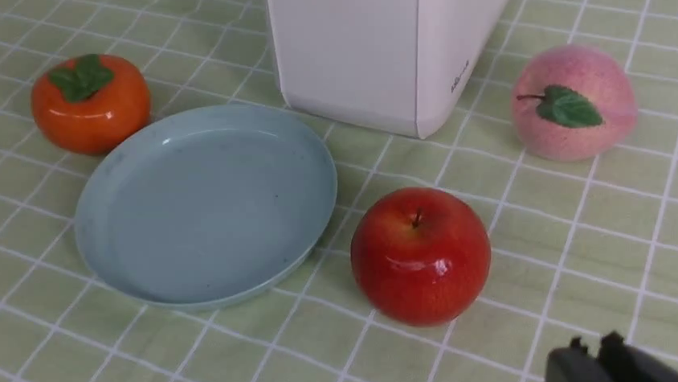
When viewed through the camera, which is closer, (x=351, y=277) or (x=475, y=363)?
(x=475, y=363)

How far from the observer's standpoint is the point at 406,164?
21.08 inches

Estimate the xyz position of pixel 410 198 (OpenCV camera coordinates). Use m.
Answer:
(0.041, 0.004, 0.418)

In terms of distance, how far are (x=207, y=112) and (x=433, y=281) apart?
10.17 inches

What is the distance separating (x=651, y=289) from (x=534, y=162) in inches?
4.80

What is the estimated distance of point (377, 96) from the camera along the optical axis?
0.491 metres

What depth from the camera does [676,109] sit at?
0.540 meters

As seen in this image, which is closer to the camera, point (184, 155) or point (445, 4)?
point (445, 4)

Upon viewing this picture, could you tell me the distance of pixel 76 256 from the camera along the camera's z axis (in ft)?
1.687

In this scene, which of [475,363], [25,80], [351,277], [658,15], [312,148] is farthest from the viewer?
[25,80]

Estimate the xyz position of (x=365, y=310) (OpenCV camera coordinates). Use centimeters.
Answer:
(1.6, 7.5, 45.6)

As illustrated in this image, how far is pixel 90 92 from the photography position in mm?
546

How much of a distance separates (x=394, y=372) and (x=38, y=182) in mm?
327

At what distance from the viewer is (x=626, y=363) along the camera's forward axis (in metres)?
0.102

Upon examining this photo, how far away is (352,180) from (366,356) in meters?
0.145

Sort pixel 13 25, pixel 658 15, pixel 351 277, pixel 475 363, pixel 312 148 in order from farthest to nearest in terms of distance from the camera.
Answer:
1. pixel 13 25
2. pixel 658 15
3. pixel 312 148
4. pixel 351 277
5. pixel 475 363

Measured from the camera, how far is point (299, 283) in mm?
476

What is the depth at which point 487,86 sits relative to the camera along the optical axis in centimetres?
58.1

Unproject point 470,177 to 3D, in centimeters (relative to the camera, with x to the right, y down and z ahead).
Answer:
(9.3, -0.9, 52.0)

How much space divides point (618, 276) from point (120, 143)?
1.211ft

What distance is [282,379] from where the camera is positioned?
1.412ft

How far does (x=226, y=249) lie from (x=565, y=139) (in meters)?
0.235

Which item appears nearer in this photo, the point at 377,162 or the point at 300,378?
the point at 300,378
